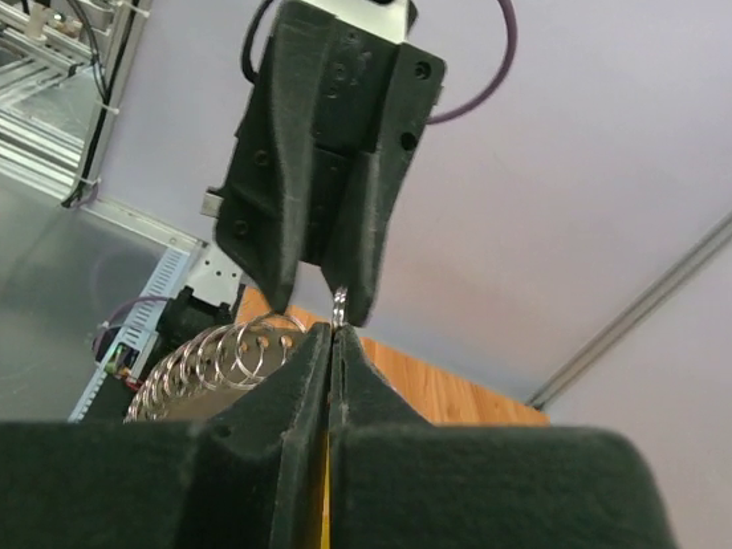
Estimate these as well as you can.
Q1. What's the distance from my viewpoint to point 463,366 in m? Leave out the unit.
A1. 1.120

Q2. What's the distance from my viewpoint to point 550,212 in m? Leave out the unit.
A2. 0.922

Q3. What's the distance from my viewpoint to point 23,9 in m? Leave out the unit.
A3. 1.211

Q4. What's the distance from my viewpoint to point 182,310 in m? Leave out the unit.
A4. 0.599

